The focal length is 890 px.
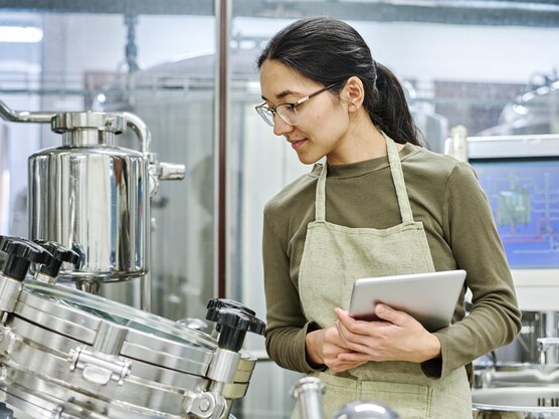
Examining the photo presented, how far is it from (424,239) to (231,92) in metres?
1.78

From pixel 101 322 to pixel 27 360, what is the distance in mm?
116

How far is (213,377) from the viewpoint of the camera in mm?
1054

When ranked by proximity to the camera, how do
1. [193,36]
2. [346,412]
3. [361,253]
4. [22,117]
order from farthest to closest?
[193,36]
[22,117]
[361,253]
[346,412]

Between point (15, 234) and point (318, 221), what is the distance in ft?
5.41

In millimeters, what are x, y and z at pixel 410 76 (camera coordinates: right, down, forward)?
(452, -457, 3081)

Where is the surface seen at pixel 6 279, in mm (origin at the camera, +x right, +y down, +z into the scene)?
(-336, 87, 1095)

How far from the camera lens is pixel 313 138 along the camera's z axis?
137 centimetres

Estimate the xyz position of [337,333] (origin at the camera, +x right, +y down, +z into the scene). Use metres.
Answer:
(0.08, 0.18, 1.28)

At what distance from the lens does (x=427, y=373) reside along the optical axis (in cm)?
129

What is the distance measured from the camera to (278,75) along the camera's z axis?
1378mm

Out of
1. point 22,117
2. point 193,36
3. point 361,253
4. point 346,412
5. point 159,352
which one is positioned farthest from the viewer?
point 193,36

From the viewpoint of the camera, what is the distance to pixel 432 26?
3097 millimetres

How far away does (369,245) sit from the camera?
135cm

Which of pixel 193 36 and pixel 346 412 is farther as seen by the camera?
pixel 193 36

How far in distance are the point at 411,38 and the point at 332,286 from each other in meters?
1.89

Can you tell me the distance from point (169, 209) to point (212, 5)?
71 cm

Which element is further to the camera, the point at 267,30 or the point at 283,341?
the point at 267,30

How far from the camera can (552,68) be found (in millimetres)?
3124

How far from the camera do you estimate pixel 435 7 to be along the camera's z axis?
3.11 m

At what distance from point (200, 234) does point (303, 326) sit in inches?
61.2

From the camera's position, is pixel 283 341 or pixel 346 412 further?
pixel 283 341

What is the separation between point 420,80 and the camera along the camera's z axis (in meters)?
3.09
